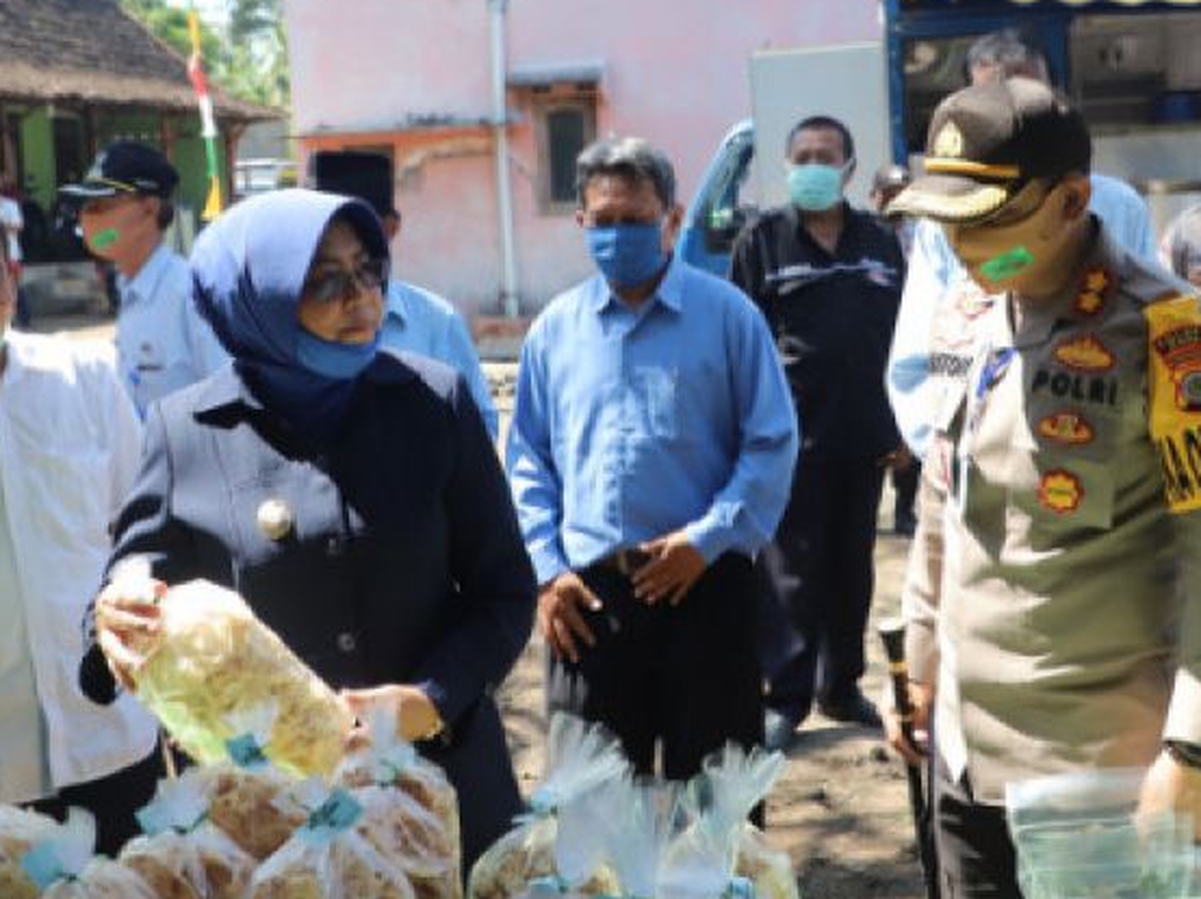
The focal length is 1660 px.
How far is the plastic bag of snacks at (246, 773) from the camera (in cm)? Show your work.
Opposite edges: (232, 717), (277, 848)
Physical span ≈ 14.5 cm
Apparent span = √((277 - 232)² + (848 - 717)²) = 139 px
Depth = focal length · physical span / apparent span = 1660 · 14.5 / 139 = 173.2 cm
